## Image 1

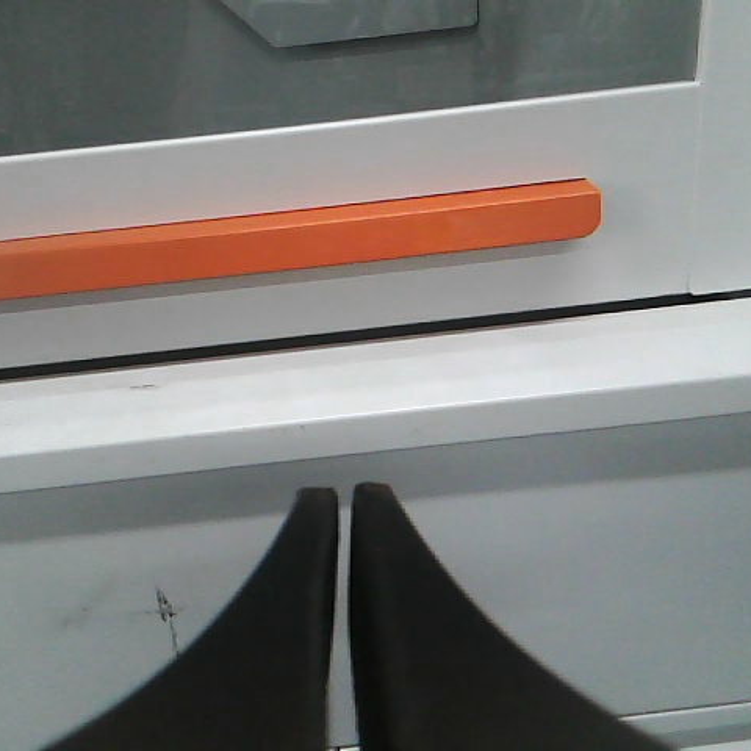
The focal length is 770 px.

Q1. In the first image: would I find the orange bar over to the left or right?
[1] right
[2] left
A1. 2

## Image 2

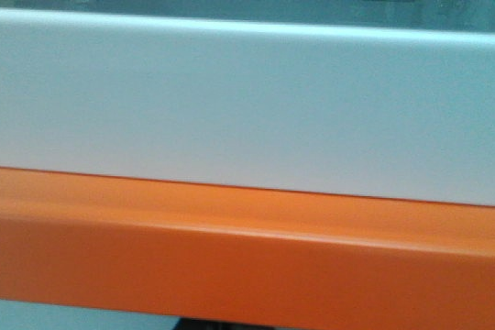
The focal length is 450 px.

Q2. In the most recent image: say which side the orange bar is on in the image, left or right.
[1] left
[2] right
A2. 2

